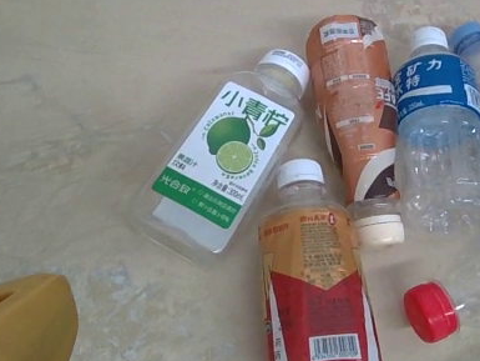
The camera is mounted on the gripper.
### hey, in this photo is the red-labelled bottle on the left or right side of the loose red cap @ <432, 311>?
left

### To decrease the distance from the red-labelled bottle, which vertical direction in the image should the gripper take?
down

